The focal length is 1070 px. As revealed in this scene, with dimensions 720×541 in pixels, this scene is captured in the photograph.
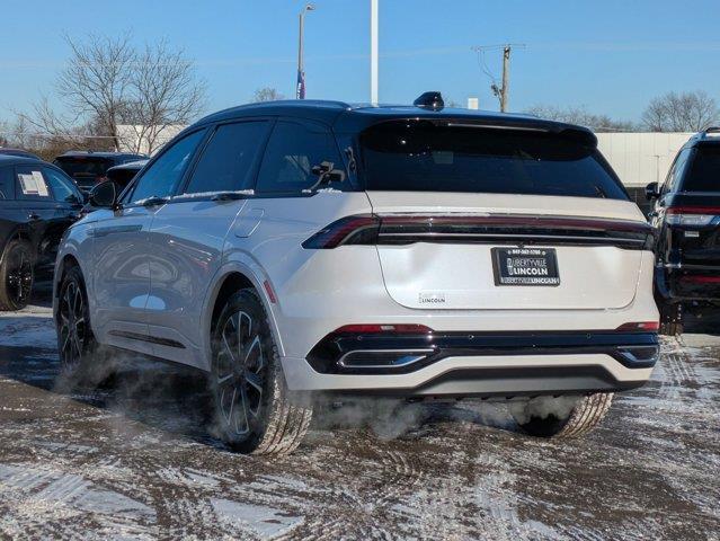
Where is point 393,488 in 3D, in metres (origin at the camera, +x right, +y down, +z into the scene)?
(0.15, 0.96, 4.68)

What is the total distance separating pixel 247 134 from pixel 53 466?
2.01 metres

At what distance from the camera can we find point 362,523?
4180mm

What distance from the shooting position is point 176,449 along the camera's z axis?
538cm

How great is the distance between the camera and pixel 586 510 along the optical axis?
4477mm

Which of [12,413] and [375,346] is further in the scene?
[12,413]

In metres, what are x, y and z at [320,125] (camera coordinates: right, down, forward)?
(-0.19, -0.70, 5.16)

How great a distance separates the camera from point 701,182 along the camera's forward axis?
945 centimetres

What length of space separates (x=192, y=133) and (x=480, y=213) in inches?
93.5

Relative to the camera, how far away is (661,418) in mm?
6434

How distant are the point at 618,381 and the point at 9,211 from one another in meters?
8.24

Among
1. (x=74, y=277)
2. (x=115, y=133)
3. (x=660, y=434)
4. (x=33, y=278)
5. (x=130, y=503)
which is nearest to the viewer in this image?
(x=130, y=503)

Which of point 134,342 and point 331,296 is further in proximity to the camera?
point 134,342

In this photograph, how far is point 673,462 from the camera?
17.6ft

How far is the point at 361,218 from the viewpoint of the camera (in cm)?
454

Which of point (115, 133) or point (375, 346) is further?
point (115, 133)

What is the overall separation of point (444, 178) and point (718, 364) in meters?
4.82

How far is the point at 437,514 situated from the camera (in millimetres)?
4312

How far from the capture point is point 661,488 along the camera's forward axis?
16.0ft

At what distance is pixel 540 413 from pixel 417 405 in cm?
95

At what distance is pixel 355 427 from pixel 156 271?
1.46m

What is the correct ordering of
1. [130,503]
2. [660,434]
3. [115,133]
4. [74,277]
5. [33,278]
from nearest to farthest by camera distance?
[130,503], [660,434], [74,277], [33,278], [115,133]

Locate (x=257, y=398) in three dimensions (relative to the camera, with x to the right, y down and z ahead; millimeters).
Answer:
(-486, 606, 5051)
